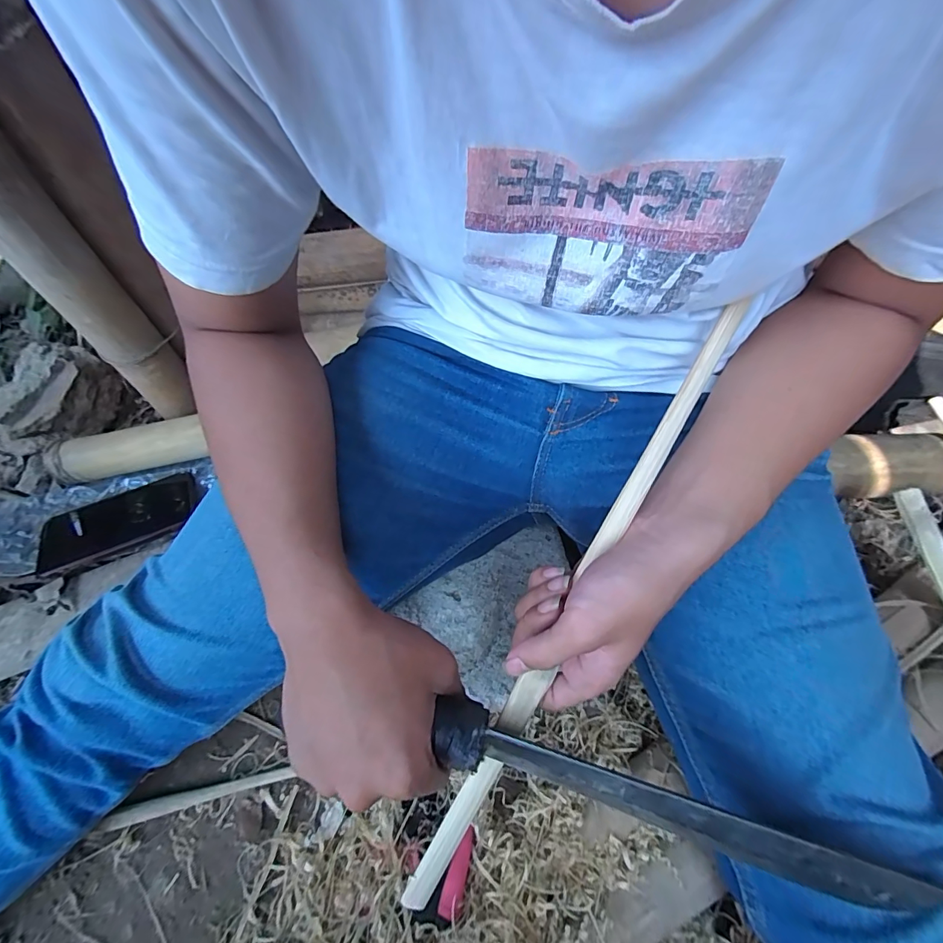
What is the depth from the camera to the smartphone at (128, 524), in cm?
47.8
